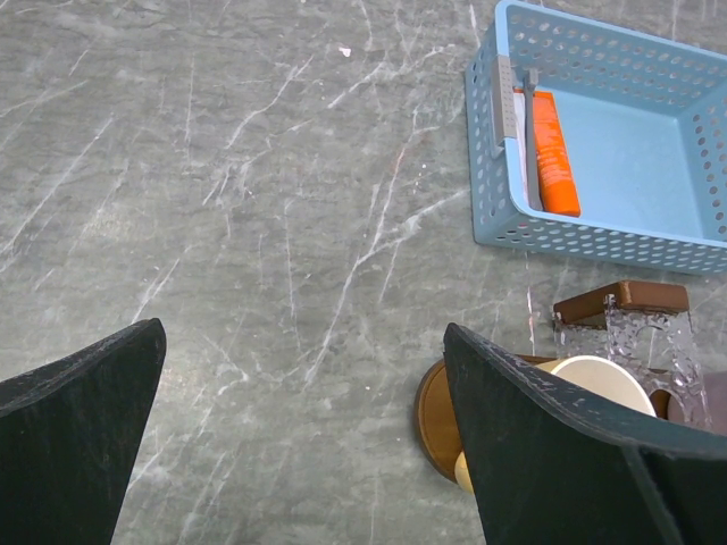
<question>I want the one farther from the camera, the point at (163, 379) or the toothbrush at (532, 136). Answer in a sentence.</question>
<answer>It would be the toothbrush at (532, 136).</answer>
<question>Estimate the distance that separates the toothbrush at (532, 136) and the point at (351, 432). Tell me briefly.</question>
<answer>About 32.5 centimetres apart.</answer>
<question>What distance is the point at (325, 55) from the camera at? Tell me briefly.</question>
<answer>Somewhere near 46.4 centimetres.</answer>
